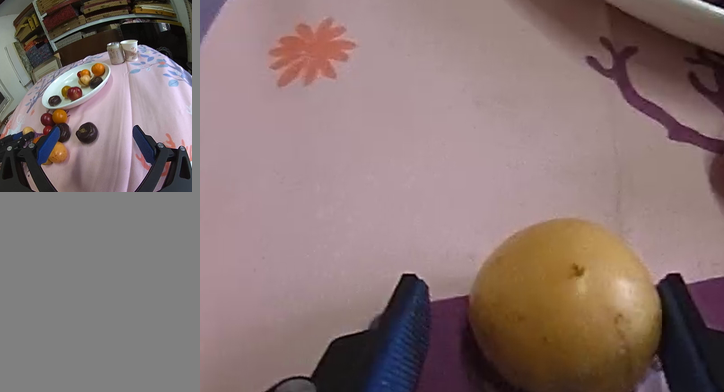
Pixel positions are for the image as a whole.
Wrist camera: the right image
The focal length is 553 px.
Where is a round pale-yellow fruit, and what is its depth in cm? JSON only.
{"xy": [566, 313], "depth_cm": 10.0}
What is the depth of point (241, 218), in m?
0.14
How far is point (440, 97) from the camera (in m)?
0.17
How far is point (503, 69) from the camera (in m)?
0.18
